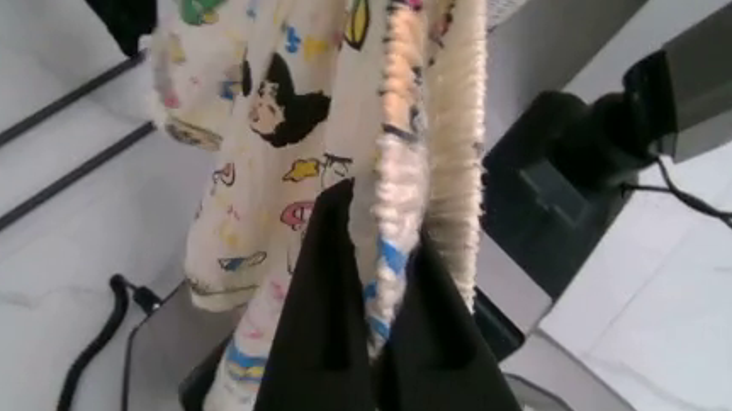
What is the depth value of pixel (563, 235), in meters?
I'd estimate 0.587 meters.

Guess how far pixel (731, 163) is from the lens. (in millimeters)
The camera is 1358 millimeters from pixel (731, 163).

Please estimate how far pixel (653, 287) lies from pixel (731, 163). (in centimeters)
Estimated: 40.4 centimeters.

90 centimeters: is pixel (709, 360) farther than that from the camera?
yes

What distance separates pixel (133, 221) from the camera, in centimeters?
94.1 centimeters.

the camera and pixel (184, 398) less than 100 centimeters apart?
yes

